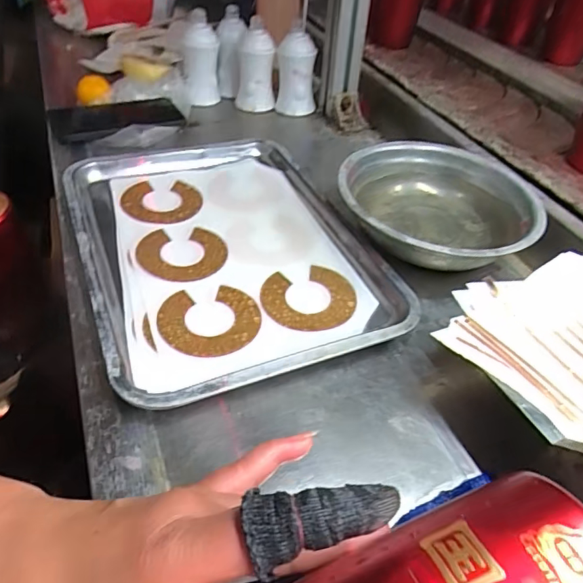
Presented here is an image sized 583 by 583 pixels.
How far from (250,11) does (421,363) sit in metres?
0.595

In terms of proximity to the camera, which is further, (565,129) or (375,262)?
(565,129)

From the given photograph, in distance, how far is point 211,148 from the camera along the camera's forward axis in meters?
0.601

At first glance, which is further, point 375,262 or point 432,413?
point 375,262

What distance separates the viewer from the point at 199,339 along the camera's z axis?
394 millimetres

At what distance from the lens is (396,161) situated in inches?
22.08

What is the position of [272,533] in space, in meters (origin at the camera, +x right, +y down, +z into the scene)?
(-0.007, 0.084, 0.170)

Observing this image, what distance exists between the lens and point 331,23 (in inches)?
26.00

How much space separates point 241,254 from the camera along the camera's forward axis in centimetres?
47.5

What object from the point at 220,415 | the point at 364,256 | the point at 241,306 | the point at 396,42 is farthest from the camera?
the point at 396,42

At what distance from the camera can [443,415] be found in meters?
0.370

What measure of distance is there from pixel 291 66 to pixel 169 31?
1.254 feet

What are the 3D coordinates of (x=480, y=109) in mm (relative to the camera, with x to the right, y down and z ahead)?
(285, -274, 735)

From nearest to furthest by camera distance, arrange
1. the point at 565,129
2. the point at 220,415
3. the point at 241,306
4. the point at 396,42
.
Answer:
the point at 220,415 → the point at 241,306 → the point at 565,129 → the point at 396,42

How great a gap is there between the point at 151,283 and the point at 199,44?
0.424 metres

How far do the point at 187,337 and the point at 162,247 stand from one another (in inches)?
4.64

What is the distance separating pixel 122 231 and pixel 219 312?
14.8 cm

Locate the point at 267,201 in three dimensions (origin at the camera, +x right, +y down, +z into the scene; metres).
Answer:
(-0.027, -0.099, 0.540)

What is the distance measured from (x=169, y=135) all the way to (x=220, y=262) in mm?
262

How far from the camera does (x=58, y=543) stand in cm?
18.3

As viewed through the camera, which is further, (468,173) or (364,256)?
(468,173)

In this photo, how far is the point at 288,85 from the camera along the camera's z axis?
2.315ft

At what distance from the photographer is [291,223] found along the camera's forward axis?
0.510 m
